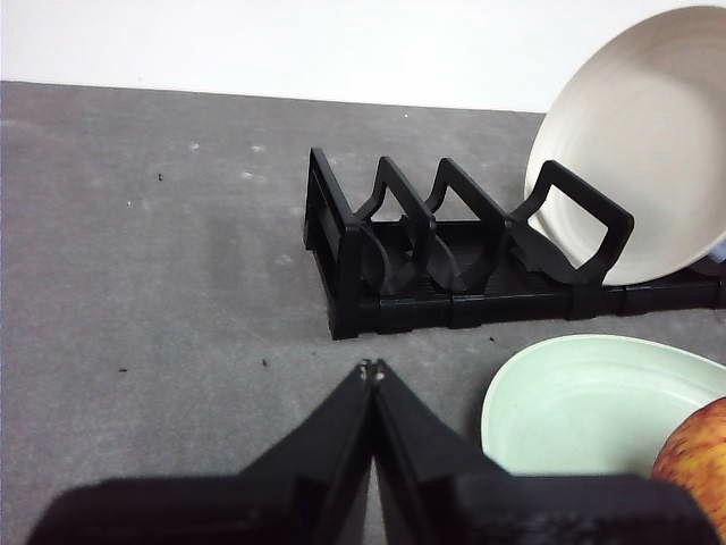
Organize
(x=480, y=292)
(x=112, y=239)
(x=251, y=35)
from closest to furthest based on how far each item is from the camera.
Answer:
(x=480, y=292) → (x=112, y=239) → (x=251, y=35)

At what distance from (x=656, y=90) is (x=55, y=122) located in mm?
559

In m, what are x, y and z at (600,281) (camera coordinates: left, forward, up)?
(-0.159, 0.360, -0.005)

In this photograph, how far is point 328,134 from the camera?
2.042 ft

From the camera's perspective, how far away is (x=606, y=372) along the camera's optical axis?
307 mm

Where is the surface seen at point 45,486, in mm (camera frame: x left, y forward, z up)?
(136, 216, -89)

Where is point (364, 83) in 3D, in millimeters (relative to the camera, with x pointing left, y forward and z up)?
(10, 749, 276)

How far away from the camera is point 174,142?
53.3 centimetres

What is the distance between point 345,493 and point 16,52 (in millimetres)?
738

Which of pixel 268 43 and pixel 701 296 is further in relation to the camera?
pixel 268 43

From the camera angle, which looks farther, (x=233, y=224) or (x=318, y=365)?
(x=233, y=224)

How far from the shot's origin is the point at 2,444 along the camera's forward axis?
22.9 centimetres

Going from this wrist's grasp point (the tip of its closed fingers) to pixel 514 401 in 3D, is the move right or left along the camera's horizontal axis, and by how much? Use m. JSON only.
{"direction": "right", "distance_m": 0.077}

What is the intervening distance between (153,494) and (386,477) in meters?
0.06

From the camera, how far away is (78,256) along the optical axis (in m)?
0.35

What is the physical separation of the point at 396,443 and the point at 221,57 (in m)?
0.70

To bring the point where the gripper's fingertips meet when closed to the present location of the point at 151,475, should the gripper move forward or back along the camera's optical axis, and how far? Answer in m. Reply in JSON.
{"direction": "forward", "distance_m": 0.094}

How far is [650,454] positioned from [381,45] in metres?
0.63

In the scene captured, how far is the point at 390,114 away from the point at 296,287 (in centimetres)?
44.5

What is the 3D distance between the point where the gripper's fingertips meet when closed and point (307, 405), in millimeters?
148

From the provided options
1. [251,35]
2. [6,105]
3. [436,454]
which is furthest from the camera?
[251,35]

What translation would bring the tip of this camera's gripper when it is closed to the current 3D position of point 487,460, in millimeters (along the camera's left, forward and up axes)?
(-19, -50, -3)

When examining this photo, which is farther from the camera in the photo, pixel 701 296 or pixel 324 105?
pixel 324 105

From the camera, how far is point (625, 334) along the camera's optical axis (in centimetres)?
36.2

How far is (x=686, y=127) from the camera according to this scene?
1.188 ft

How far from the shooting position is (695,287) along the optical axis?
15.37 inches

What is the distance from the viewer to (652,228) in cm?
36.4
